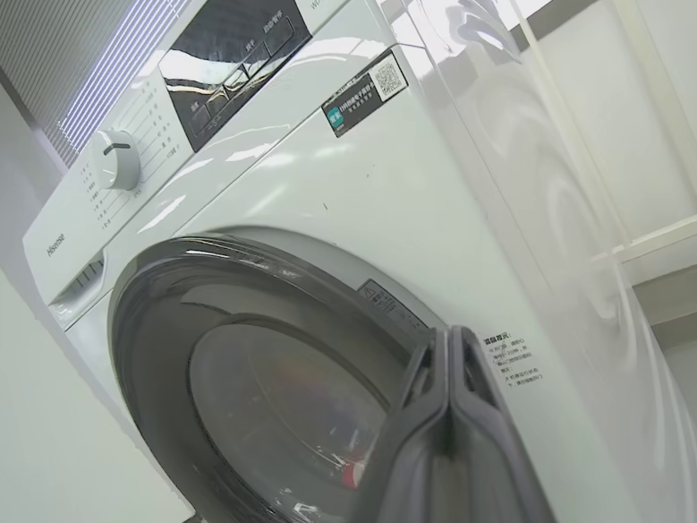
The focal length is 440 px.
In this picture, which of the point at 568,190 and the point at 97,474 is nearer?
the point at 568,190

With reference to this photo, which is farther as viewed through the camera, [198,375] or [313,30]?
[198,375]

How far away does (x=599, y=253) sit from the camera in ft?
1.645

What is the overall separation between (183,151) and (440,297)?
0.251 meters

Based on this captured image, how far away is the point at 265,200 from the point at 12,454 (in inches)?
70.11

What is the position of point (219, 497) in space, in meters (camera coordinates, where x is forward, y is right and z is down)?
(0.571, -0.155, 0.290)

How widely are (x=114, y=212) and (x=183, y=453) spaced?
0.965 feet

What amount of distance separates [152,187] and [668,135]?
102.3cm

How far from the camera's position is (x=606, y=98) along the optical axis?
92.6cm

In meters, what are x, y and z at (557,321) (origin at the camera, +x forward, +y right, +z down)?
(0.309, 0.157, 0.046)

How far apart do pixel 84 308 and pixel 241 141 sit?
0.334 metres

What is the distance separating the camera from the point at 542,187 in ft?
1.322

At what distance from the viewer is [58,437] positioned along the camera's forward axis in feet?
5.604

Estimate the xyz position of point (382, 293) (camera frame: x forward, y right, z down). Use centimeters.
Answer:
(32.8, 2.6, 2.4)

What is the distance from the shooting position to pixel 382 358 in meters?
0.320

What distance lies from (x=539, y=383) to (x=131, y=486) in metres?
1.873

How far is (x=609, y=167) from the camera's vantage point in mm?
974

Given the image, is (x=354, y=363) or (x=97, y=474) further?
(x=97, y=474)

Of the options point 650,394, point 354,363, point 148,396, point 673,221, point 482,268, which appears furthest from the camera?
point 673,221

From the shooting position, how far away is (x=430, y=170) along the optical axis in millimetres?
289

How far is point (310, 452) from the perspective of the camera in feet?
1.941

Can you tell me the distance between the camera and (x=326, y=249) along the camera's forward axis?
35.1 centimetres

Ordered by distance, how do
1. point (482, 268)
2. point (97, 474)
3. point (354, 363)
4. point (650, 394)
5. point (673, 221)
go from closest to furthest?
1. point (482, 268)
2. point (354, 363)
3. point (650, 394)
4. point (673, 221)
5. point (97, 474)
